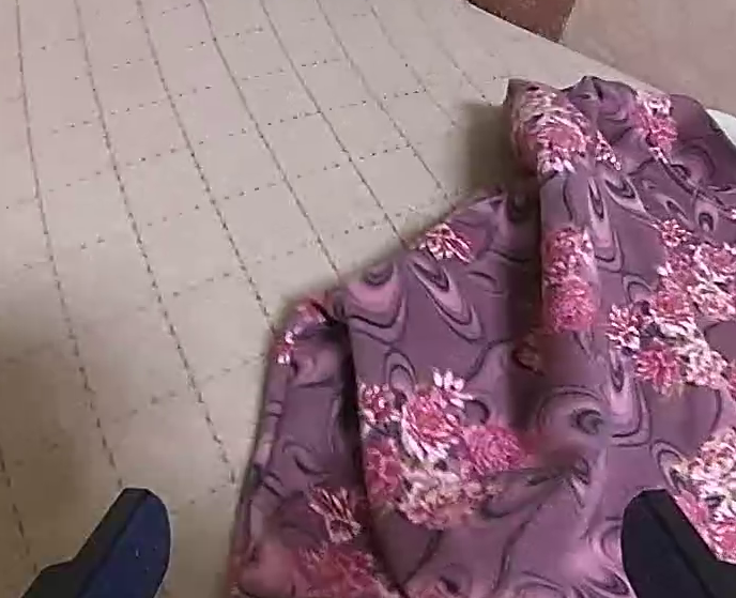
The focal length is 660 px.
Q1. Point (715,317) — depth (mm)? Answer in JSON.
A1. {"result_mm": 265}

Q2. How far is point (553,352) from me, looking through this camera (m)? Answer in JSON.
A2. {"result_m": 0.205}

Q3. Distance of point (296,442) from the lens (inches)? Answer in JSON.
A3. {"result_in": 7.4}

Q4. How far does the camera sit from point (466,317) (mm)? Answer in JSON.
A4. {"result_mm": 208}

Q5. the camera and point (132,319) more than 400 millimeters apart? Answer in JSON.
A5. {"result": false}

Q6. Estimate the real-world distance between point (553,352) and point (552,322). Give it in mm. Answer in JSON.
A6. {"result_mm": 12}

